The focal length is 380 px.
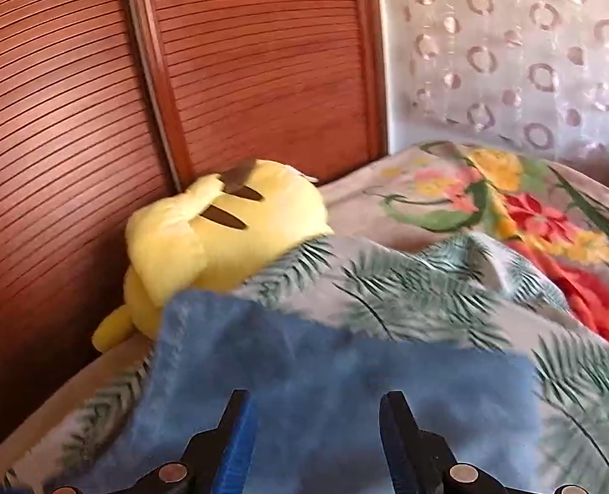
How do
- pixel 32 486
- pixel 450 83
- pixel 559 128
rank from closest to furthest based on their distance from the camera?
pixel 32 486, pixel 559 128, pixel 450 83

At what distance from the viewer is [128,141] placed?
0.661 meters

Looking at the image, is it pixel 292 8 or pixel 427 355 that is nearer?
pixel 427 355

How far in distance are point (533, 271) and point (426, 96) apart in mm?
1572

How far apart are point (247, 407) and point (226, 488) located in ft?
0.104

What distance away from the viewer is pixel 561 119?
1.424 m

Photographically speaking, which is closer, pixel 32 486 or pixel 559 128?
pixel 32 486

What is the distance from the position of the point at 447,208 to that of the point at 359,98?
0.458 m

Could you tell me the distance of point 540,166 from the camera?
3.422 ft

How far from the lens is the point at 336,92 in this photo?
1015 mm

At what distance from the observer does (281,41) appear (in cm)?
82.0

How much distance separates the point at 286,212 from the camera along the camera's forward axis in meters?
0.627

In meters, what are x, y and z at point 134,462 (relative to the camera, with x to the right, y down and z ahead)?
(-0.110, 0.131, 0.196)

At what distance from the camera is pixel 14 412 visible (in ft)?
1.869

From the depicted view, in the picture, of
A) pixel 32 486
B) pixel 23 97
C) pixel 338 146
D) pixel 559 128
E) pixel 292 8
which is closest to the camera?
pixel 32 486

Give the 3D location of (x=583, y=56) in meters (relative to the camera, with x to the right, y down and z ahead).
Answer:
(1.181, -0.898, 1.203)

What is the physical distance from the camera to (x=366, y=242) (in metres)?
0.415

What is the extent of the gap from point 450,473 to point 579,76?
187.3 centimetres

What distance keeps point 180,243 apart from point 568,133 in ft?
5.715

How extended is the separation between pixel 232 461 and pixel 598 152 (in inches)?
75.97

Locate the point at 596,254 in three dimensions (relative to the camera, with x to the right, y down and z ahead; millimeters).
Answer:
(704, -12, 738)

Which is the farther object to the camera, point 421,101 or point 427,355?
point 421,101

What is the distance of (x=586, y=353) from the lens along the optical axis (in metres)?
0.254
